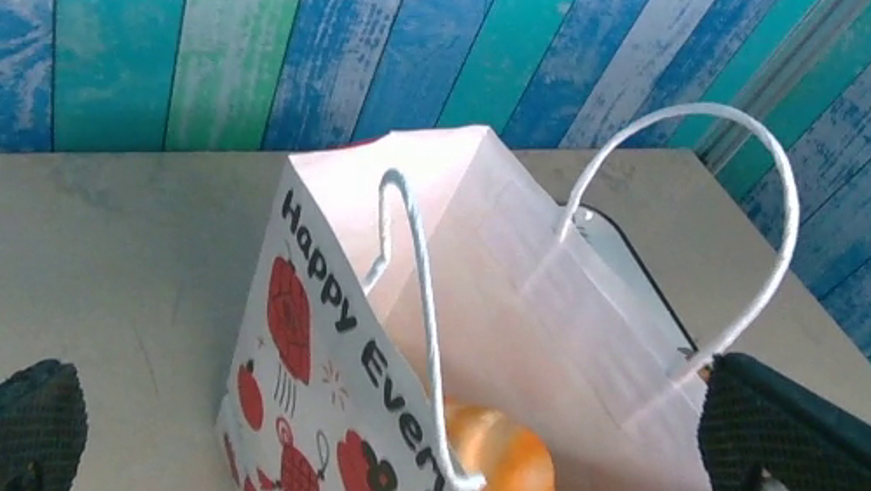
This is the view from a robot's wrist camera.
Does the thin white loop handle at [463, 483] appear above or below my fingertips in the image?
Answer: In the image, the thin white loop handle at [463, 483] is below the fingertips.
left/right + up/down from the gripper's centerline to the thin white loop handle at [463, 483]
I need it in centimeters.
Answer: Move the gripper 2.2 cm right and 10.7 cm down.
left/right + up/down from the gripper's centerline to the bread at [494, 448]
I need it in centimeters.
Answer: Move the gripper 4.5 cm right and 17.2 cm down.
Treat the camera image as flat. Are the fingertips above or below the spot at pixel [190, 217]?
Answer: The fingertips appear below the spot at pixel [190, 217] in the camera image.
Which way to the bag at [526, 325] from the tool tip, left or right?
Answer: Right!
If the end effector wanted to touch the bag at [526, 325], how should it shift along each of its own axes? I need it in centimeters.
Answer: In the end effector's frame, the offset from the fingertips to the bag at [526, 325] is 6.8 cm right, 15.9 cm down and 19.8 cm forward.
